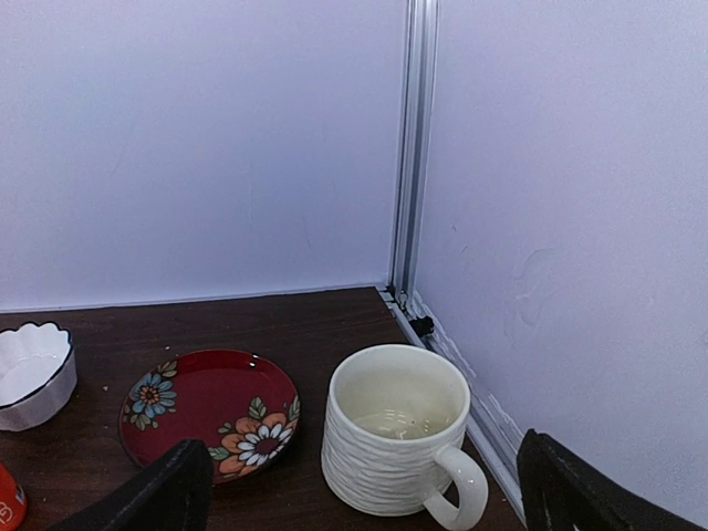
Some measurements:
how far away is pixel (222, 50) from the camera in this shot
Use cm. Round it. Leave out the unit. 38
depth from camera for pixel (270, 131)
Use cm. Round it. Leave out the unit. 44
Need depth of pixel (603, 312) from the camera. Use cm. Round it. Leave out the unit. 23
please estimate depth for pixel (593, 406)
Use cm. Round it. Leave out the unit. 23
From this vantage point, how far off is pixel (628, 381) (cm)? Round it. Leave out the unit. 20
